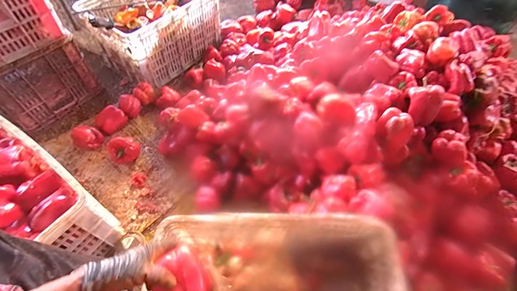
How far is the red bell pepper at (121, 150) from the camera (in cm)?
87.2
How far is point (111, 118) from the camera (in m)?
0.90
